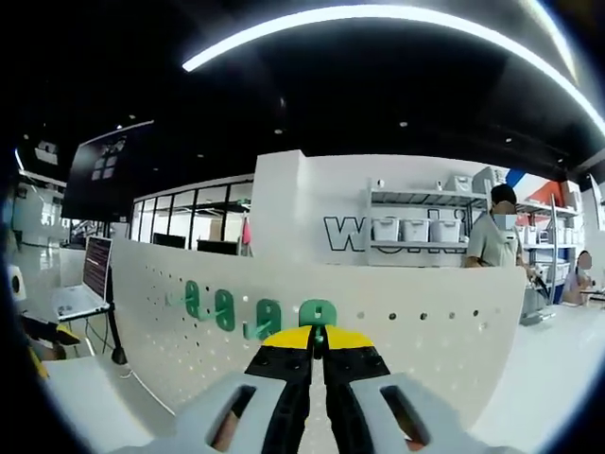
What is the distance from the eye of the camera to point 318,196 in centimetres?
281.6

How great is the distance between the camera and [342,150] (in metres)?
2.818

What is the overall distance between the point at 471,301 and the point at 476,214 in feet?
10.003

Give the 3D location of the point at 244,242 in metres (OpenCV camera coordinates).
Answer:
(-0.944, 0.145, 2.644)

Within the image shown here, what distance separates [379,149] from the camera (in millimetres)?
2647

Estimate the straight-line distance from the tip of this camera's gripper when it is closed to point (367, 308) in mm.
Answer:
35

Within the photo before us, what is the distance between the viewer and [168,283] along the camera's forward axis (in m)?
0.208

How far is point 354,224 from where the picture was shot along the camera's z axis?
2641mm

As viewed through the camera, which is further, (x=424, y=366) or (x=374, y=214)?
(x=374, y=214)

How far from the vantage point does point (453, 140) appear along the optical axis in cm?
205.9

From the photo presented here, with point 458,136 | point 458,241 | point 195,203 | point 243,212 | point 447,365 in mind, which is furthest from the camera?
point 195,203

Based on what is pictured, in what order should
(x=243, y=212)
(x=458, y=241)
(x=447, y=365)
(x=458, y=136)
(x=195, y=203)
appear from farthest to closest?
(x=195, y=203) > (x=243, y=212) > (x=458, y=136) > (x=458, y=241) > (x=447, y=365)

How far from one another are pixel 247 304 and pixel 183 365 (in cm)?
17.7

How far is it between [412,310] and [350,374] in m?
0.096

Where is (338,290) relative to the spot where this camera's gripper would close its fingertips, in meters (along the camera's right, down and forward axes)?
(0.009, -0.009, 0.024)

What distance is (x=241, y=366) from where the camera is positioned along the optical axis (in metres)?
0.168

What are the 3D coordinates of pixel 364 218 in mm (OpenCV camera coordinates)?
(682, -174, 2598)

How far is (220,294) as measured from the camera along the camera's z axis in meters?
0.181

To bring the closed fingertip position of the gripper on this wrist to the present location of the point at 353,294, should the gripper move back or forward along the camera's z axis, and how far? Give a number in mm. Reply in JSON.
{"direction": "forward", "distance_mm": 20}

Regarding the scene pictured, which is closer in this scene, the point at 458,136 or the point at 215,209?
the point at 458,136

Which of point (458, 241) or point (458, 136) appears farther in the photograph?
point (458, 136)

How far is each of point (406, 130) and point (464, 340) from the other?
269.9 cm

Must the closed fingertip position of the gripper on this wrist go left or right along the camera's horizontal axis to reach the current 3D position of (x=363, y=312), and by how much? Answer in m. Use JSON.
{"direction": "right", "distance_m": 0.028}

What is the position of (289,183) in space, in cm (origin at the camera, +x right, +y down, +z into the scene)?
(-32.2, -67.9, 270.6)

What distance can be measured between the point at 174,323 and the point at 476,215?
10.633 ft

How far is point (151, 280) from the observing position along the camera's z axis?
222 mm

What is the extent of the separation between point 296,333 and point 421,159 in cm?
303.2
